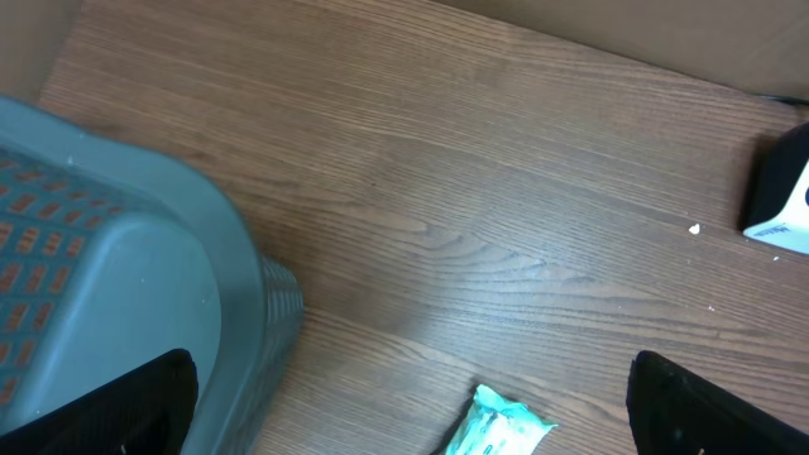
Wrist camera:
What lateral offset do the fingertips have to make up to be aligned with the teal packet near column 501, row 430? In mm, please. right: 89 mm
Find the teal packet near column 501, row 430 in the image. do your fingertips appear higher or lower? higher
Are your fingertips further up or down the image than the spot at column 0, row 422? up
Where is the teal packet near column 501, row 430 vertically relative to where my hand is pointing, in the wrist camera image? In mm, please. down: 267 mm
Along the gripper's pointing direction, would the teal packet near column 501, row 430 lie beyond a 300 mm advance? no
